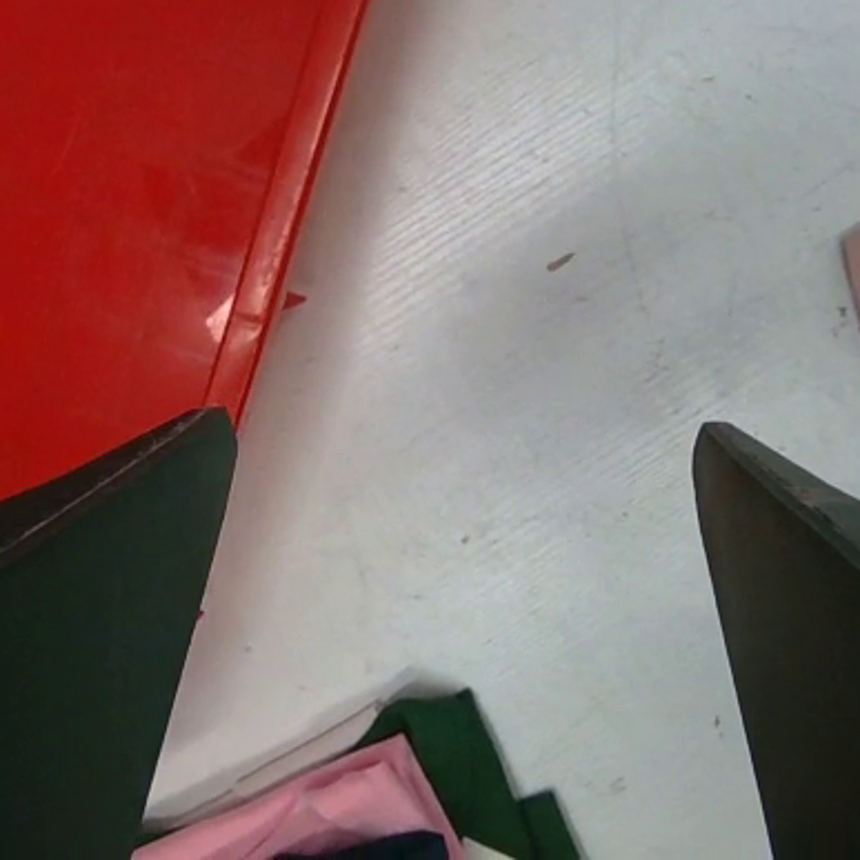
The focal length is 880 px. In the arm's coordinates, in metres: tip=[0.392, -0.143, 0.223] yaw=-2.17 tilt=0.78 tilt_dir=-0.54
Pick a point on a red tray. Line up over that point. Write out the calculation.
Red tray: pixel (76, 10)
Going straight down, the gripper lands at: (515, 322)
Offset right in the image ≈ -0.174 m
Offset up in the image ≈ 0.123 m
Image right, in the arm's axes = (cos(yaw), sin(yaw)) = (cos(-2.17), sin(-2.17)) = (-0.564, -0.826)
Image up, in the arm's axes = (-sin(yaw), cos(yaw)) = (0.826, -0.564)
Move = offset right × image right + offset up × image up = -0.174 × (-0.564, -0.826) + 0.123 × (0.826, -0.564) = (0.200, 0.074) m
Goal = tip + move = (0.392, -0.143) + (0.200, 0.074) = (0.592, -0.069) m
Length of the move = √(0.200² + 0.074²) = 0.213 m
Lined up before the move (within 0.02 m)? 0.213 ≥ 0.02, so no
